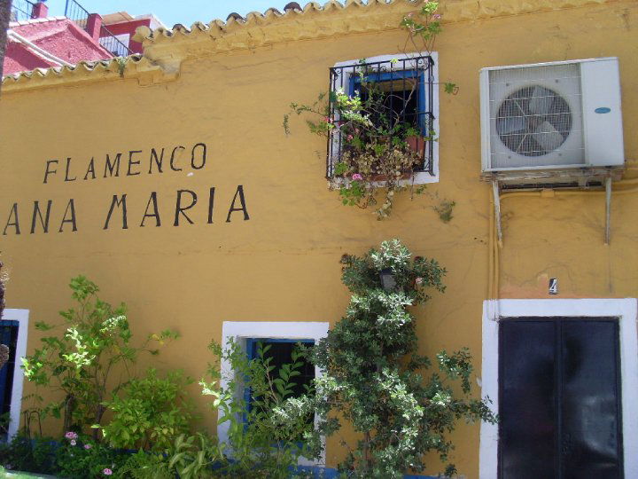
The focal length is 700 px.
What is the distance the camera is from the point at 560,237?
19.8 ft

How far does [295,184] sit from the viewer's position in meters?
7.06

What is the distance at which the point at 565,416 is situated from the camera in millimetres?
5781

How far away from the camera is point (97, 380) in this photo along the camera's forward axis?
7.15 m

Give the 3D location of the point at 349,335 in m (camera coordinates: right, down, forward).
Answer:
(0.25, 0.79, 5.72)

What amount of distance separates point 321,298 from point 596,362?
2494 mm

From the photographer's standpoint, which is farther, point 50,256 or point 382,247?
point 50,256

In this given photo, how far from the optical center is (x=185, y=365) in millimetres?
7078

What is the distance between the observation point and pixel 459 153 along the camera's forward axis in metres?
6.52

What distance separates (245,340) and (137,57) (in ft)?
11.5

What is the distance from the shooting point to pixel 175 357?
7.14 metres

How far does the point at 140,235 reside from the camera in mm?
7582

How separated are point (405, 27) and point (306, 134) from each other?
144cm

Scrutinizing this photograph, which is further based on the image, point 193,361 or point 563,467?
point 193,361

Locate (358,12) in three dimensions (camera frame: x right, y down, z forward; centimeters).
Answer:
(40, -228, 703)

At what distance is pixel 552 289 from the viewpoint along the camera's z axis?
595 centimetres

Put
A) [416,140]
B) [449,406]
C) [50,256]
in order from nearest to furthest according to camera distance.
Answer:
[449,406], [416,140], [50,256]

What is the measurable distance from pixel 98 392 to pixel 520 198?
4.58m

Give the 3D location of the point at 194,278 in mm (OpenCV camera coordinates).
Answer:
(-1288, 399, 7227)

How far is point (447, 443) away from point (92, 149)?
5167 mm

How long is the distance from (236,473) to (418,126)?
360cm

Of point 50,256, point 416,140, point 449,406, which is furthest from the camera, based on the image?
point 50,256

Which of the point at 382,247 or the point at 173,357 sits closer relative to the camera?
the point at 382,247
